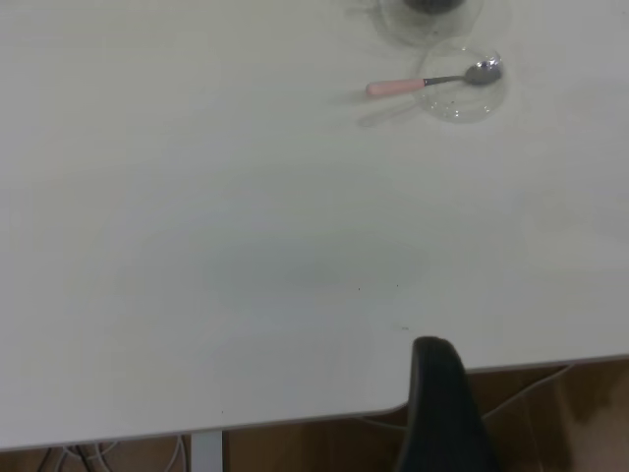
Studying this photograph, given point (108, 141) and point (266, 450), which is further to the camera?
point (266, 450)

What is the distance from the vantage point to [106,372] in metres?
0.458

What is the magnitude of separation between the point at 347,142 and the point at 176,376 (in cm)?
25.2

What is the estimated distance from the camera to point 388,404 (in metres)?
0.444

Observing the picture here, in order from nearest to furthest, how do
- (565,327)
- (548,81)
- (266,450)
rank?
(565,327), (548,81), (266,450)

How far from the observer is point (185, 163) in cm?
54.0

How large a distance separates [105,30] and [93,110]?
0.099m

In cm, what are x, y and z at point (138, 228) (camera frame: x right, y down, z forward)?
(-15.5, -1.2, 51.1)

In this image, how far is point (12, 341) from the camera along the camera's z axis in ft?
1.540

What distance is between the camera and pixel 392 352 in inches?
18.19

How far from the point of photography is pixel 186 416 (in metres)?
0.443

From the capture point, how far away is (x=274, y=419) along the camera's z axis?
0.440 m

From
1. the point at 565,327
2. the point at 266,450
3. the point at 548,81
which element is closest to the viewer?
the point at 565,327

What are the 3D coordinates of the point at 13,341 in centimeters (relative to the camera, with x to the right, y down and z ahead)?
(-23.8, 7.6, 46.9)

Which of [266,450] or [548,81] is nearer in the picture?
[548,81]

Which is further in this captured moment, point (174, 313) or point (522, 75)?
point (522, 75)

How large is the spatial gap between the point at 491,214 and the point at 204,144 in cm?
26.2

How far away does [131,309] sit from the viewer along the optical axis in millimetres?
480

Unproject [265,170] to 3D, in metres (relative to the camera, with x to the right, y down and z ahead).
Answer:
(-0.049, -0.065, 0.536)

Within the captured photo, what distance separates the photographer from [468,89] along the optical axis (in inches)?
22.58

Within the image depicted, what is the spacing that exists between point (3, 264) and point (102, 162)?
11.8 centimetres

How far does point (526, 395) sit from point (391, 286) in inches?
47.24

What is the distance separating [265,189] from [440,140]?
0.166 m
